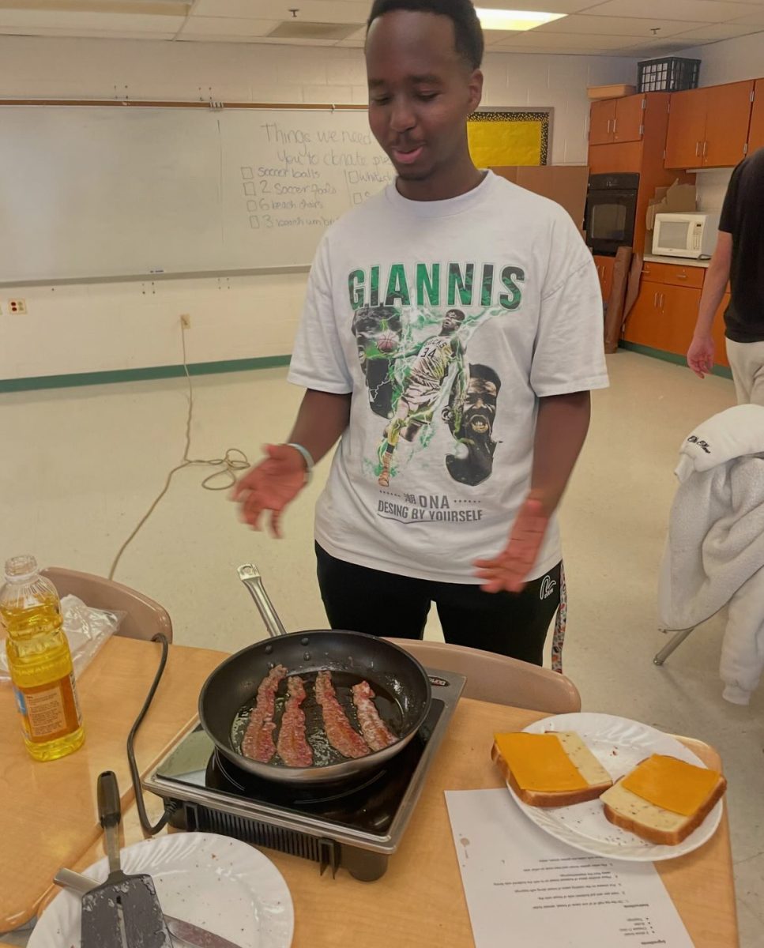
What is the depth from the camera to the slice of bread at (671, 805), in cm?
79.7
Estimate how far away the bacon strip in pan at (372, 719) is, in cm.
87.8
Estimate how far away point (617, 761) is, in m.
0.82
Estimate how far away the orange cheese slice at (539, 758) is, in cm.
85.4
